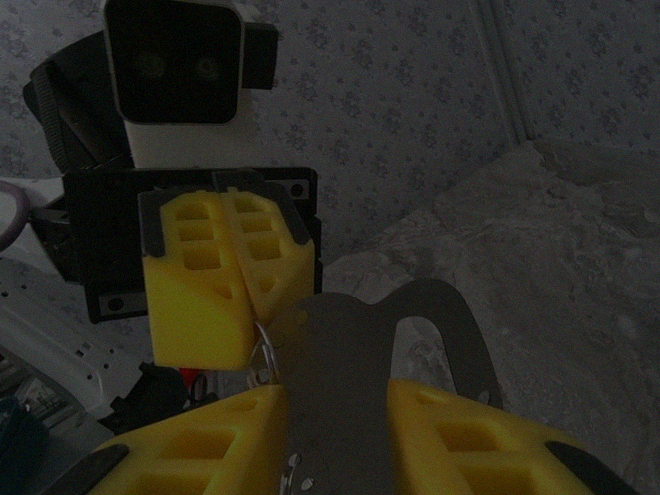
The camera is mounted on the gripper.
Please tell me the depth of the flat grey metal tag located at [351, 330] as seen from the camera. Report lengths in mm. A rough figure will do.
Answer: 116 mm.
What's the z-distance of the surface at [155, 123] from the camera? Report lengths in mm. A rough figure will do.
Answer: 149 mm.
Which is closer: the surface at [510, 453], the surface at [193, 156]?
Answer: The surface at [510, 453].
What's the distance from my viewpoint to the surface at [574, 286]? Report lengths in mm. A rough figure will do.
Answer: 459 mm.
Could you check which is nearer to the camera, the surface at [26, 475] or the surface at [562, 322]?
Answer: The surface at [562, 322].
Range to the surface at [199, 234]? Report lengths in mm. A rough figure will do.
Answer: 124 mm.
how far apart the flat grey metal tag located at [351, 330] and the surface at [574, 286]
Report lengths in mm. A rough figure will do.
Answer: 440 mm.
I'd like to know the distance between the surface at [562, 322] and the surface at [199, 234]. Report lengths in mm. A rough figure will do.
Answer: 429 mm.
